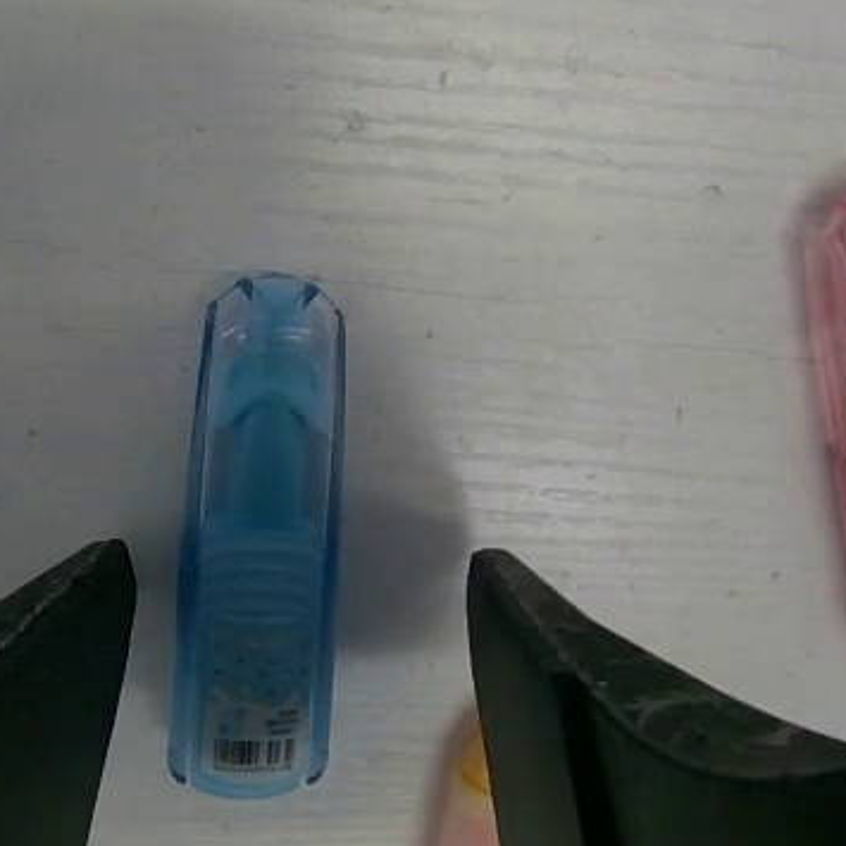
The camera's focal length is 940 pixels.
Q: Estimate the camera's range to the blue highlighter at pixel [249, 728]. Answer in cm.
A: 14.7 centimetres
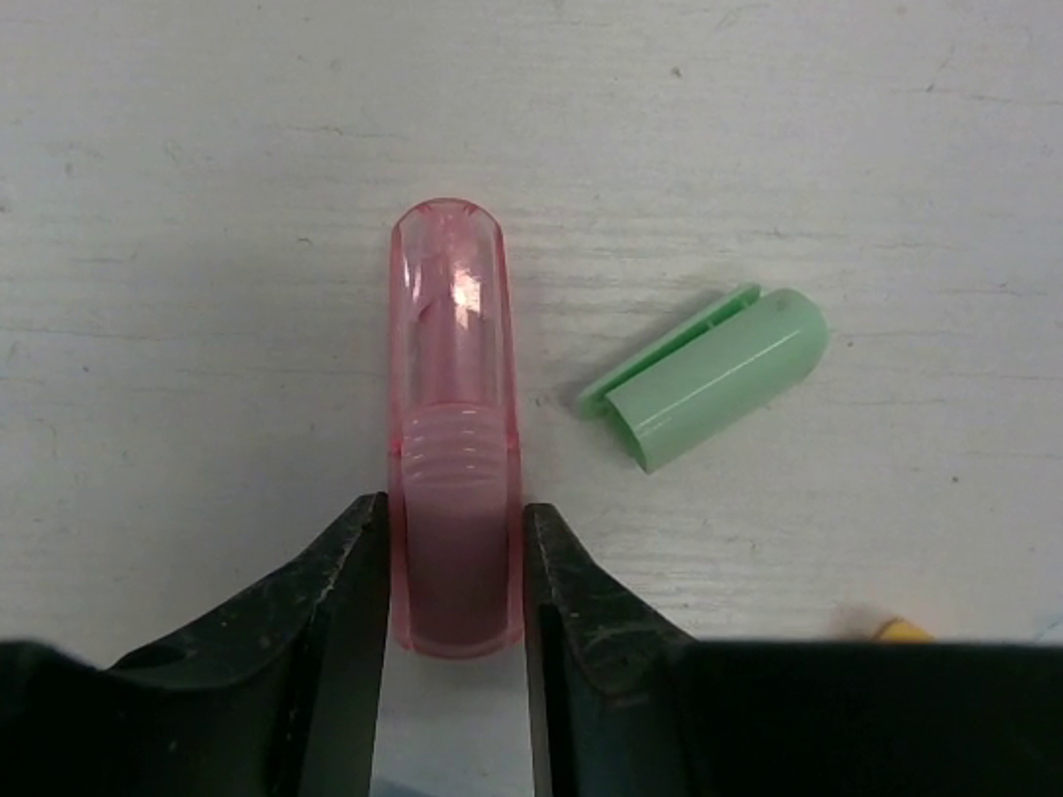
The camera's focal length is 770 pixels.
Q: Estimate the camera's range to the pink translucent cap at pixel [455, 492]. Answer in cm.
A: 13.9 centimetres
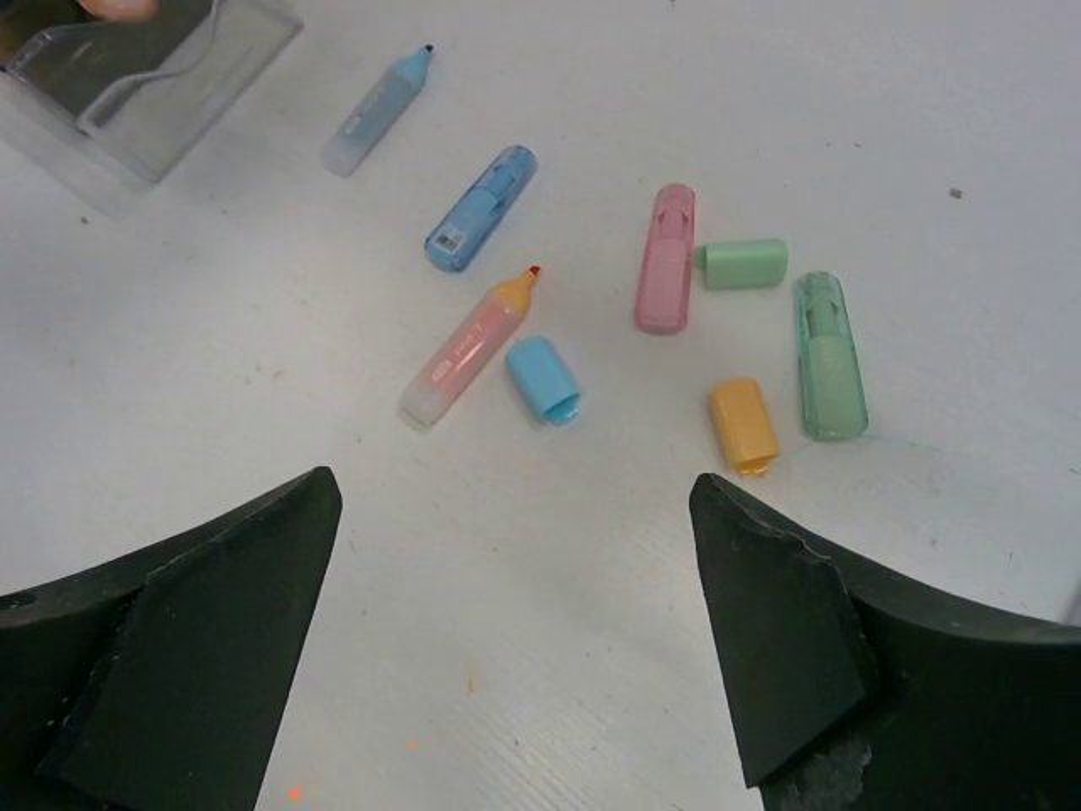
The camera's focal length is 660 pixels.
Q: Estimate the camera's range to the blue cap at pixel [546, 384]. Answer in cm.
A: 32.5 centimetres
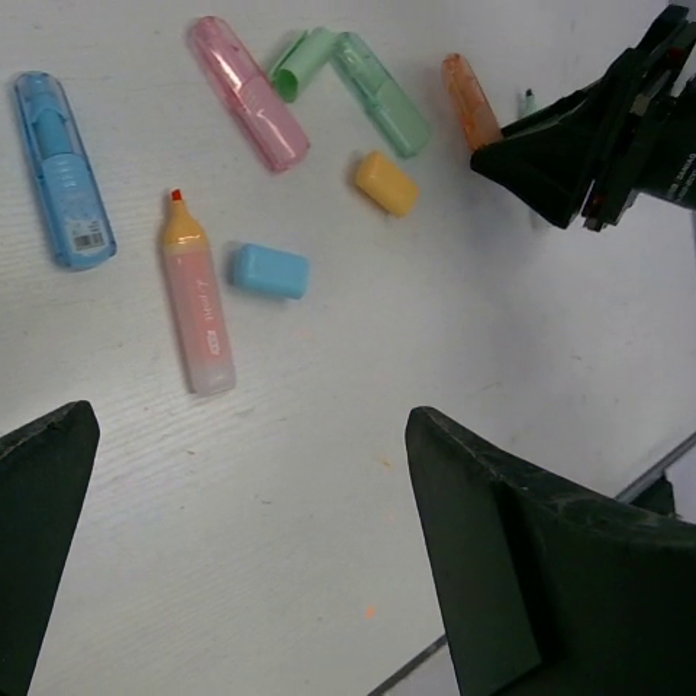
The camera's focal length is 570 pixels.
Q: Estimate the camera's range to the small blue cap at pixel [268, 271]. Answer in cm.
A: 29.8 centimetres
